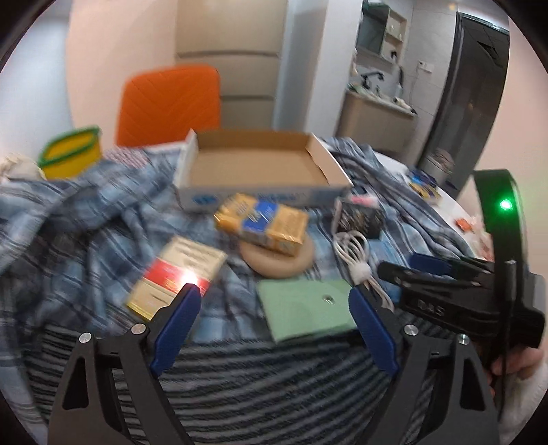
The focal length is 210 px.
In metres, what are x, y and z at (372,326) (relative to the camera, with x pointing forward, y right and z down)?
(0.077, 0.043, 0.043)

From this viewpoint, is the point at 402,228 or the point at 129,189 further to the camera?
the point at 402,228

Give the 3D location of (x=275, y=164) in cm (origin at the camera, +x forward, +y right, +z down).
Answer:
(36.2, 0.5, -11.4)

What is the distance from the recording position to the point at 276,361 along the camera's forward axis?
0.386 ft

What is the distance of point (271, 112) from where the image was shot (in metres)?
1.010

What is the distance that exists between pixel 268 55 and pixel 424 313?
1.121 meters

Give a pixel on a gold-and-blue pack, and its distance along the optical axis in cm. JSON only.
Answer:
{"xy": [262, 223], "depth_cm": 20.6}

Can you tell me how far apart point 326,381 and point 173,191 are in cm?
29.9

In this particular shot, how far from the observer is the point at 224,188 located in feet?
0.795

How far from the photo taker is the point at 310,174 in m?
0.358

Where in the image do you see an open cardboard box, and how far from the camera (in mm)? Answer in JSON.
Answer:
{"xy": [257, 168], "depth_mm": 346}

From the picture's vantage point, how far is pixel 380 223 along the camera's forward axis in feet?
0.806

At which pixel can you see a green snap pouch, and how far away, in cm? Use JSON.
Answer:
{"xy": [305, 312], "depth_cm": 15.8}

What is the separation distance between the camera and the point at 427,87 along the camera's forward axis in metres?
1.181

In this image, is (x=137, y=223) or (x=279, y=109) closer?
(x=137, y=223)

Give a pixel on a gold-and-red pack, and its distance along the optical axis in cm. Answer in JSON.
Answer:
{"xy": [178, 270], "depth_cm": 16.4}

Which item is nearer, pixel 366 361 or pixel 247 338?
pixel 366 361

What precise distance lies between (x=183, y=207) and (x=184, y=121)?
439mm

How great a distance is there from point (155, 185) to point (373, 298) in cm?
29.9

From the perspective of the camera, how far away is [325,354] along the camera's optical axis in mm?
127

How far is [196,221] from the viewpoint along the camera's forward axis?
0.249 meters
